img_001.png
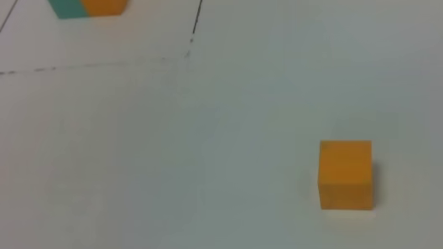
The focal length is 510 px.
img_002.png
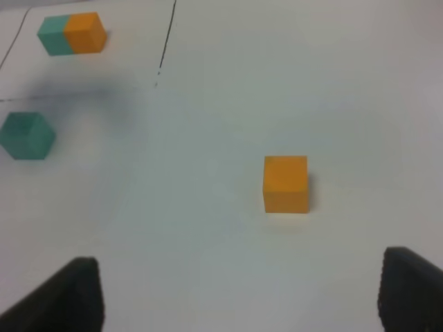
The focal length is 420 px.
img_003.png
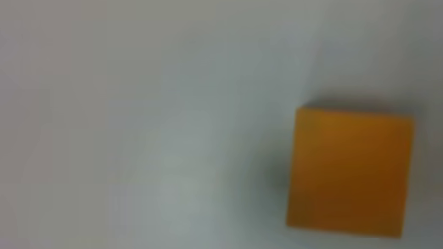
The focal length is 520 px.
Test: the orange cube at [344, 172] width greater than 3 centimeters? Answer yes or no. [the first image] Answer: yes
